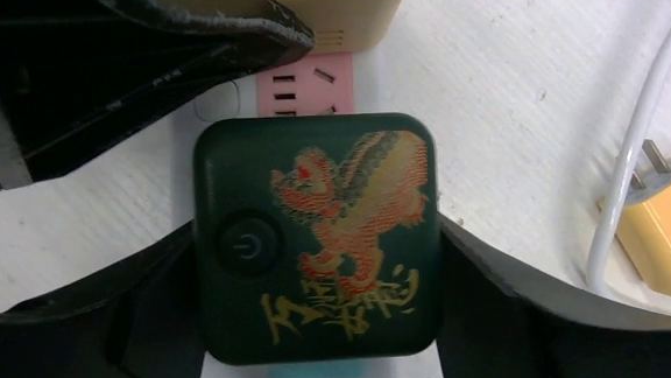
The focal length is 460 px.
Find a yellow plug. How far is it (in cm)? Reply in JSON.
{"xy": [654, 225], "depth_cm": 17.3}
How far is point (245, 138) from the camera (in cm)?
10.2
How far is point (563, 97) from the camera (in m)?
0.199
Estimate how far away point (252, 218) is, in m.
0.101
